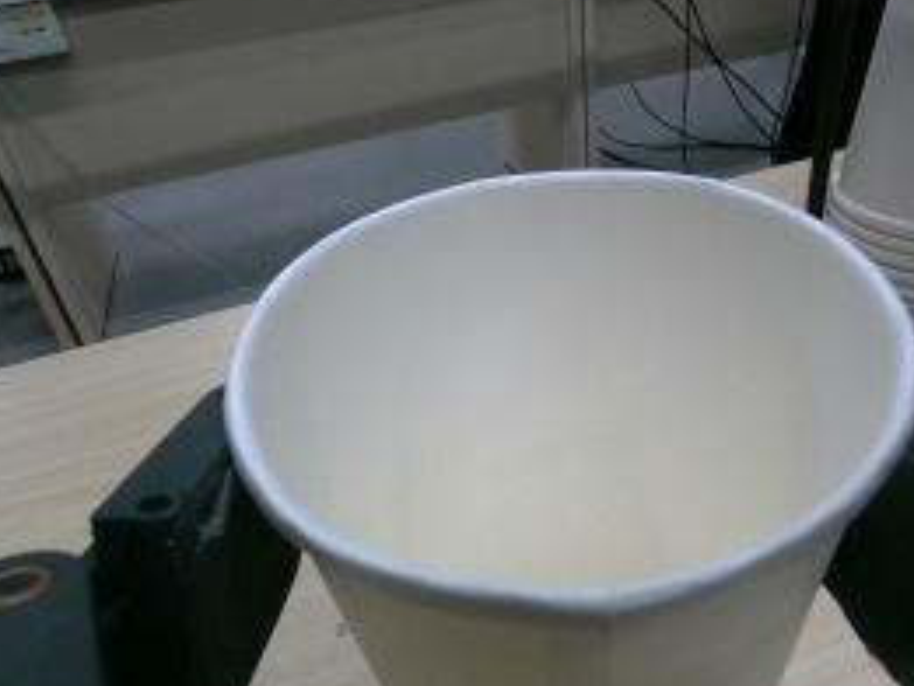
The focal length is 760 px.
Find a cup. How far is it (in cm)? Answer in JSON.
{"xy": [576, 383], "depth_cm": 11.1}
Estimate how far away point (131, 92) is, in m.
1.430
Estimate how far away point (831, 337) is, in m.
0.081
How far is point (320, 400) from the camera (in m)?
0.089
